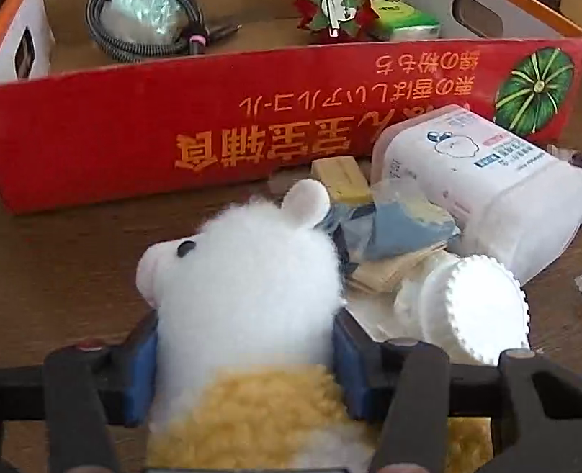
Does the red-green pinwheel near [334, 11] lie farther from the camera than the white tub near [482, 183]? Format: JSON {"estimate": true}
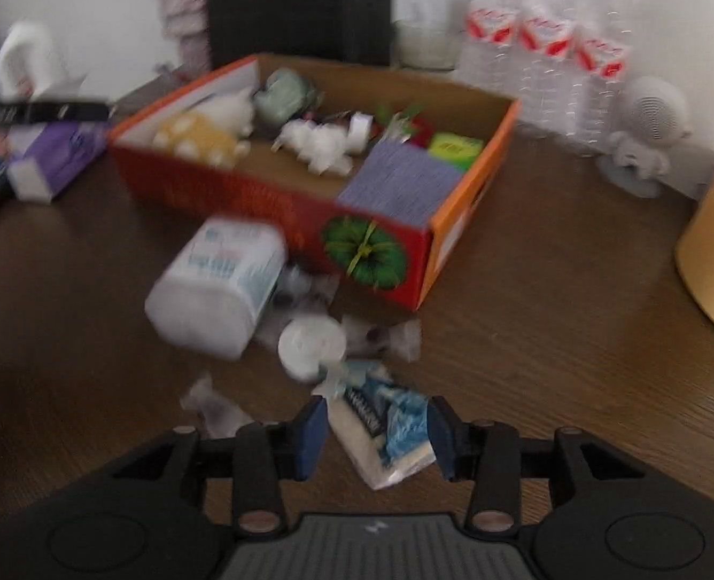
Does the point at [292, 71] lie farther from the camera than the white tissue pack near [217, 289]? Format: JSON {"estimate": true}
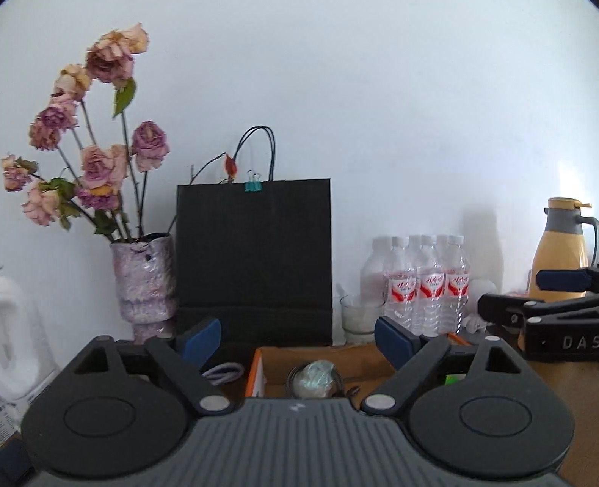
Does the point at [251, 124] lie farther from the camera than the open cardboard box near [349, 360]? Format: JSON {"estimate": true}
